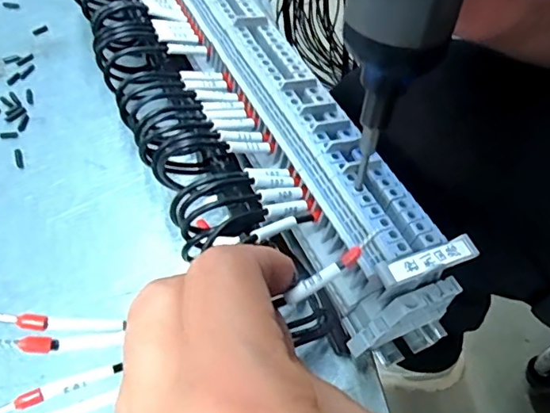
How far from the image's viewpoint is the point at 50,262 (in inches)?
10.11

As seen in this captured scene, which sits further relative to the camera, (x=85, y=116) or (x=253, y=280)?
(x=85, y=116)

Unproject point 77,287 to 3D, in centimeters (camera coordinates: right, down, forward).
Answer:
(-9.0, 3.8, 24.6)

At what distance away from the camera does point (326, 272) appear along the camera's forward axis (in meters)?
0.173

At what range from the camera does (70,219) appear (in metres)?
0.273

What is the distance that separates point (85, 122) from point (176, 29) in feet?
0.258

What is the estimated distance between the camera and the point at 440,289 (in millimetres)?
195

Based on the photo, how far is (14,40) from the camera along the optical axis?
366mm

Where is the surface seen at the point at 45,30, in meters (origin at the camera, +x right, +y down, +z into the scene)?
(-0.155, -0.121, 0.371)

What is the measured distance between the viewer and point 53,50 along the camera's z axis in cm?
35.9

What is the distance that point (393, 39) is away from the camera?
0.145 meters

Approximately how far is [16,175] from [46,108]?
5.3 cm

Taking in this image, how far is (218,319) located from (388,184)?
0.375ft

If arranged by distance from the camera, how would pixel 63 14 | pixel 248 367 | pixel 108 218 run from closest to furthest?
1. pixel 248 367
2. pixel 108 218
3. pixel 63 14

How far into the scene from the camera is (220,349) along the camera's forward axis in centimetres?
11.1

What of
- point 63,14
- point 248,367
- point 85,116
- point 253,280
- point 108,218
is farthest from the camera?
point 63,14

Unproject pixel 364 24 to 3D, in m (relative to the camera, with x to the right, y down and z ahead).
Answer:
(0.027, -0.054, 0.148)

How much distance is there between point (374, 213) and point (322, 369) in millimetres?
72

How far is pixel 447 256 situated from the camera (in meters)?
0.187

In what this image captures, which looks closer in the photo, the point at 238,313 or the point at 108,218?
the point at 238,313

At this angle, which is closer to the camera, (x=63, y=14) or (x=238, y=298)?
(x=238, y=298)

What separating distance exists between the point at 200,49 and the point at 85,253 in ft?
0.408

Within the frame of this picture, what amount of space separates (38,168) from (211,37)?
120mm
